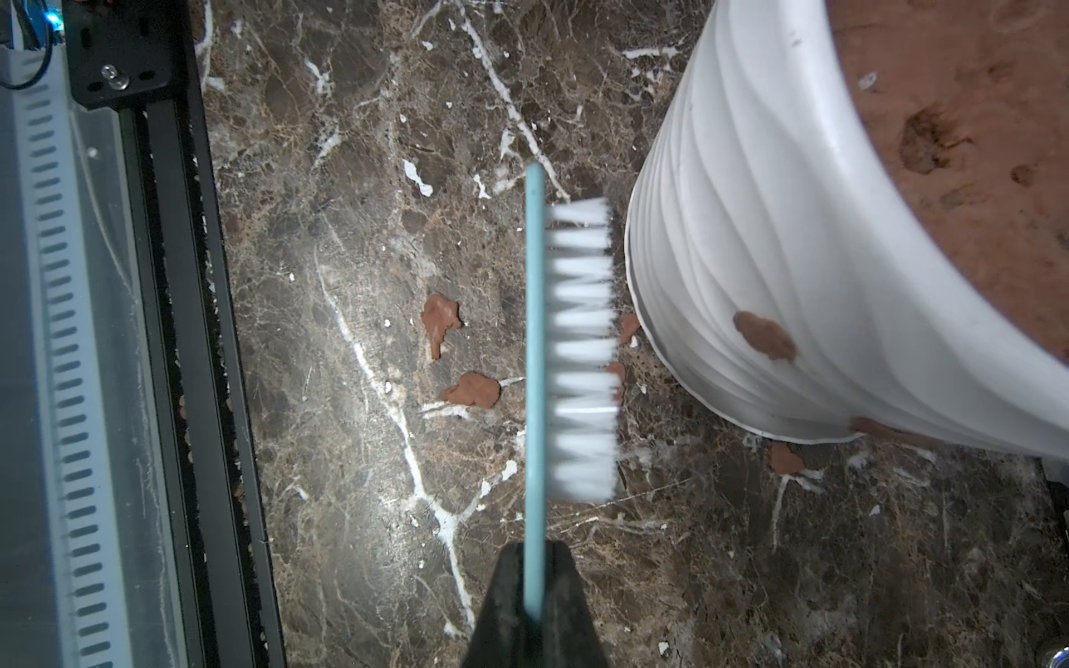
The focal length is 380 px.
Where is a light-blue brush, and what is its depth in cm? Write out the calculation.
Pixel: (554, 276)
Opposite edges: (526, 392), (616, 393)
Size in the image = √((616 - 526)² + (393 - 392)²) = 90 px
Actual size ≈ 2.0 cm
Depth = focal length · actual size / size in the image = 380 · 2.0 / 90 = 8.4 cm
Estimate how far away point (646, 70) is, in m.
0.270
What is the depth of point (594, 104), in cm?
26.8
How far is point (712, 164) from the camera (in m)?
0.110
